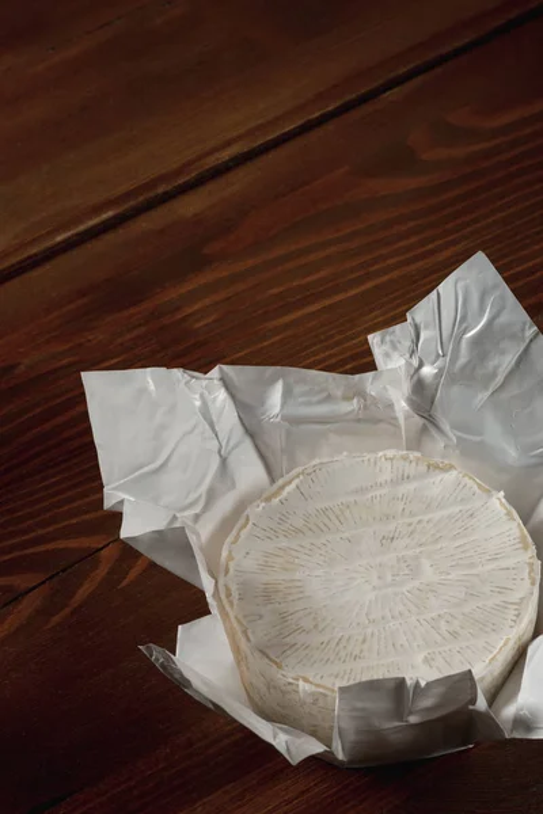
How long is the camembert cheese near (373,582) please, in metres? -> 0.108
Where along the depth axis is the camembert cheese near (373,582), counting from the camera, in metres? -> 0.677
